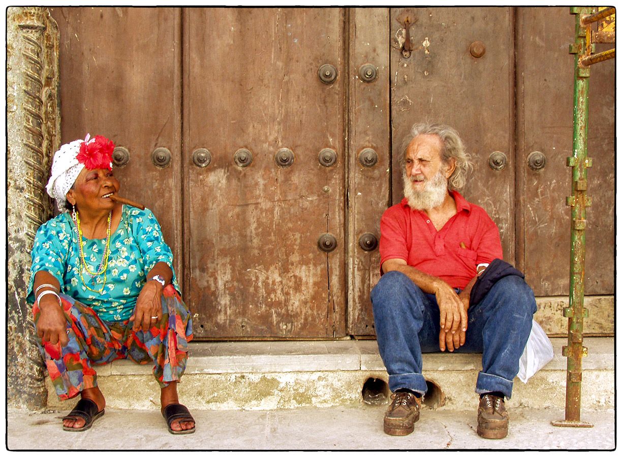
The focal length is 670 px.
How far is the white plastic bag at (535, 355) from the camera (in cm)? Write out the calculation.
Edge pixels: (540, 325), (521, 381)
Real span ≈ 23.8 cm
Span in pixels = √((540 - 521)² + (381 - 325)²) = 59 px
Depth = focal length × real span / span in pixels = 670 × 23.8 / 59 = 270.3 cm
